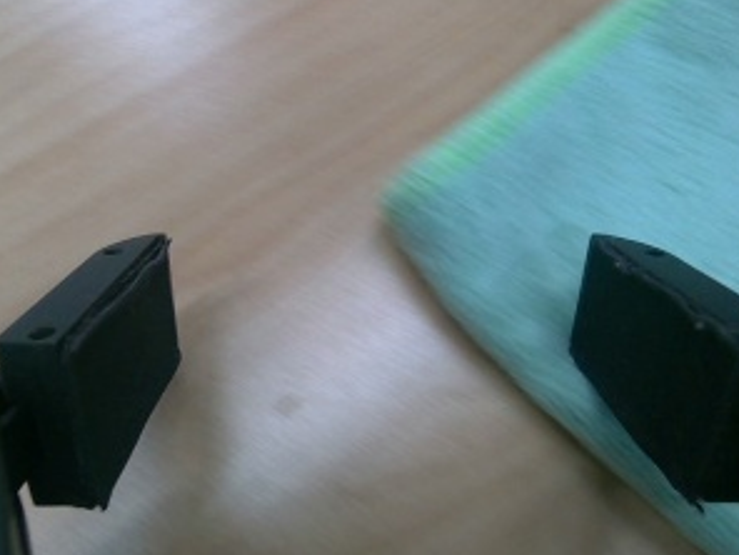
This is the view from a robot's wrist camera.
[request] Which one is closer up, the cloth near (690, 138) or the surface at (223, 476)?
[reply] The surface at (223, 476)
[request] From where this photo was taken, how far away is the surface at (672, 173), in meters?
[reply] 0.126 m
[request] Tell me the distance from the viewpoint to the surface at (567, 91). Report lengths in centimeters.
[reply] 13.4 cm
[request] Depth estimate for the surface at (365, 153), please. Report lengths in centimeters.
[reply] 12.6 cm
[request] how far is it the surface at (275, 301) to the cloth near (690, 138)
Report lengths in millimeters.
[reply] 104 mm
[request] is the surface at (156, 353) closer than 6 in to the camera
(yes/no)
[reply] Yes
